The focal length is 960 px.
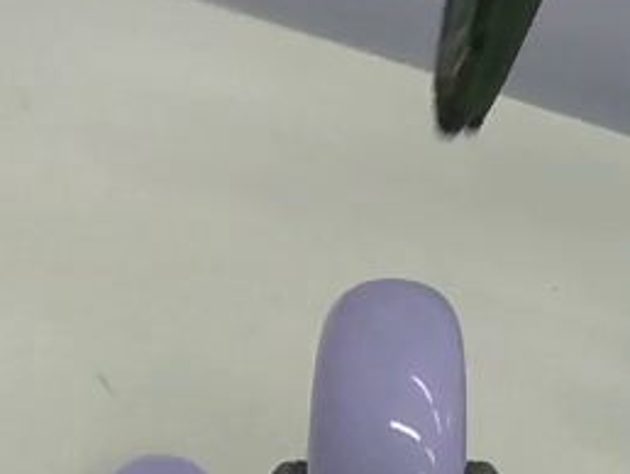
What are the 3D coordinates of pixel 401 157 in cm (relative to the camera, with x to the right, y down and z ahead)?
(5.8, -5.2, 64.2)

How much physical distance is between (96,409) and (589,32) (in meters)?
0.49

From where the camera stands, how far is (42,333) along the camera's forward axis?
48.8cm

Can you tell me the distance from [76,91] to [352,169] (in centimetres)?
18.6

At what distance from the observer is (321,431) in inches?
4.68

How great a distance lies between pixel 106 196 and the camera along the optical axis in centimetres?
57.2

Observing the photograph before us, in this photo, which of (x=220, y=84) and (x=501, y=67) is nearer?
(x=501, y=67)

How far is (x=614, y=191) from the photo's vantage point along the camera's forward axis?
64.6 cm

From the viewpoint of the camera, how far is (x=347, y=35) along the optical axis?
814 millimetres

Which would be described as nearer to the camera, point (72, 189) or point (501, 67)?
point (501, 67)

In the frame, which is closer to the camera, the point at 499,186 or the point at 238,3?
the point at 499,186

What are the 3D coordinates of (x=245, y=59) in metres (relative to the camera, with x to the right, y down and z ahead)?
(-0.048, -0.124, 0.704)

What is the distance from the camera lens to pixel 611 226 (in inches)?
24.28

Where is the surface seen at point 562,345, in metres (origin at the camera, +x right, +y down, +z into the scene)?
(0.140, 0.061, 0.527)

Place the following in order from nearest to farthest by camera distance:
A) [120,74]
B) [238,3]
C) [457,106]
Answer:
1. [457,106]
2. [120,74]
3. [238,3]

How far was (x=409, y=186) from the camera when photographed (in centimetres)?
61.9

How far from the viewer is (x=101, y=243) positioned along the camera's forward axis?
54.3cm

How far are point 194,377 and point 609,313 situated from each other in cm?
24.8

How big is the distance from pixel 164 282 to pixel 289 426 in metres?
0.12

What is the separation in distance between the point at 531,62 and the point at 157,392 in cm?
45.1

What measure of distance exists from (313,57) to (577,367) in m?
0.32

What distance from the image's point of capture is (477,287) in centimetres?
55.5

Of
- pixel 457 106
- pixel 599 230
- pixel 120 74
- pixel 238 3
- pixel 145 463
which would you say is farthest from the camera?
pixel 238 3
